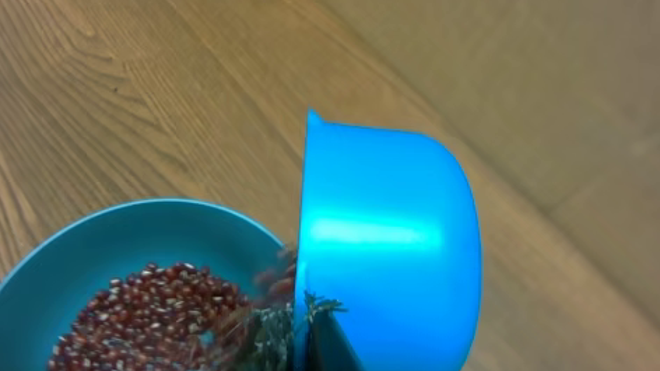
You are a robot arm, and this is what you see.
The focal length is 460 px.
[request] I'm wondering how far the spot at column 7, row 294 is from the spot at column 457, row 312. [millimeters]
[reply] 219
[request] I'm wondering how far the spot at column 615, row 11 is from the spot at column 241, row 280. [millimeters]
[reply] 317
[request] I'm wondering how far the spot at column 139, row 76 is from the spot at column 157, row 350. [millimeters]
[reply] 268
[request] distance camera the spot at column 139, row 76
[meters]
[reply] 0.418
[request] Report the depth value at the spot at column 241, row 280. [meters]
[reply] 0.283
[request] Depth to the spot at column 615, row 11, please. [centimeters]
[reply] 32.3
